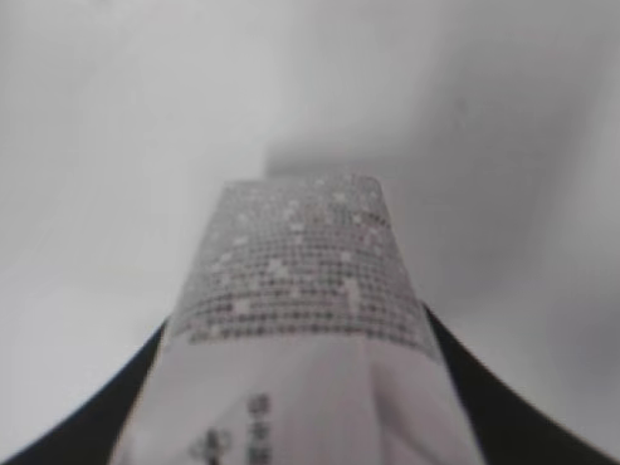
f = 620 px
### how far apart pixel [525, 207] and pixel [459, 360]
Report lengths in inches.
4.0 inches

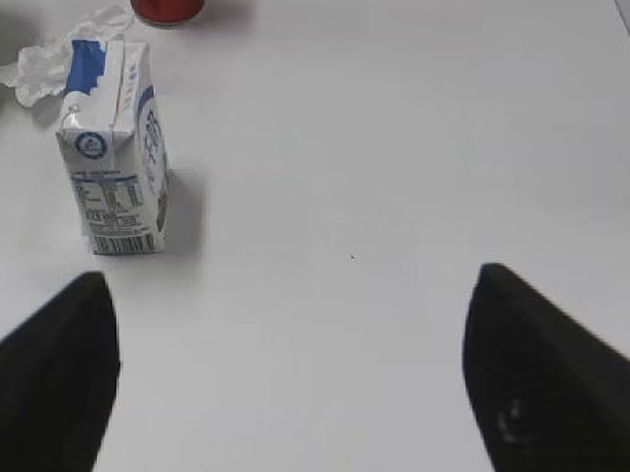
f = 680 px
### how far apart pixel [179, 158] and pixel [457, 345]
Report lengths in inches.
7.8 inches

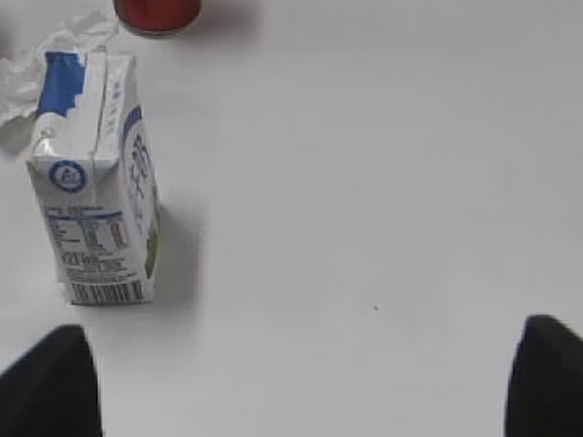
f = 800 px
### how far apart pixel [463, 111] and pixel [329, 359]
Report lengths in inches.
7.3 inches

